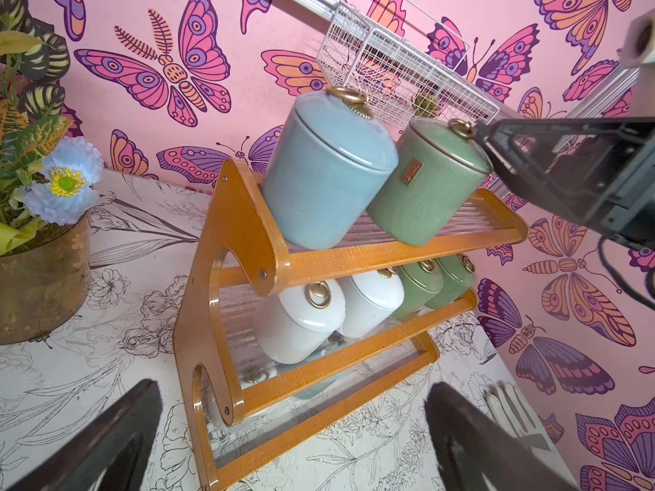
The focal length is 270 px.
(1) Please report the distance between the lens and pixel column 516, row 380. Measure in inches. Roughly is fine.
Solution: about 31 inches
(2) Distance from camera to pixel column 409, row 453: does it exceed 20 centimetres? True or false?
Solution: true
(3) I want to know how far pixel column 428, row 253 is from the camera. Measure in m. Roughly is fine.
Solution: about 0.29 metres
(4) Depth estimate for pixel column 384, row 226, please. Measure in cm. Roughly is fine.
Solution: about 27 centimetres
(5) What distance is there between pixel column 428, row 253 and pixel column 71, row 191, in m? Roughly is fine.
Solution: about 0.32 metres
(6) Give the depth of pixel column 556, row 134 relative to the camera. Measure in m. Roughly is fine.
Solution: about 0.21 metres
